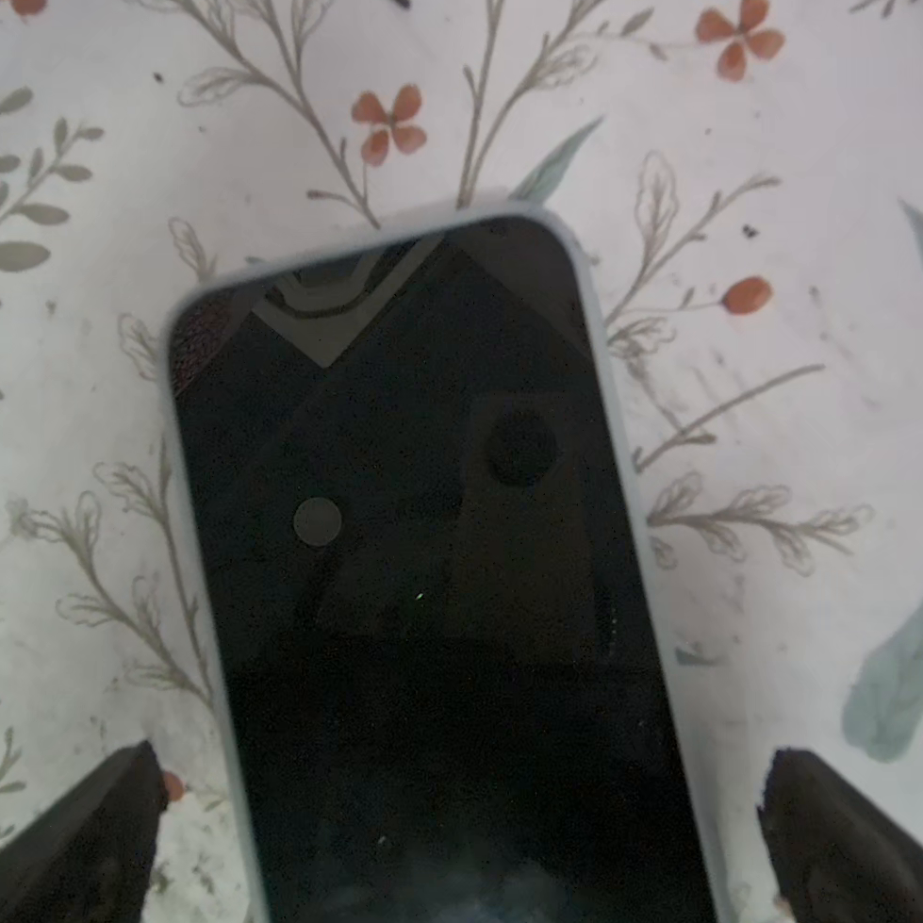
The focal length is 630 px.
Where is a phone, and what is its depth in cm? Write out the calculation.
Pixel: (477, 860)
Endpoints: (221, 690), (646, 600)
Size in pixels = √((646 - 221)² + (690 - 600)²) = 434 px
Real size ≈ 7.6 cm
Distance = focal length × real size / size in pixels = 630 × 7.6 / 434 = 11.0 cm
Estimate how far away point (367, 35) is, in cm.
11.7
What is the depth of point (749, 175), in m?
0.111
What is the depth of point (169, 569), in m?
0.117
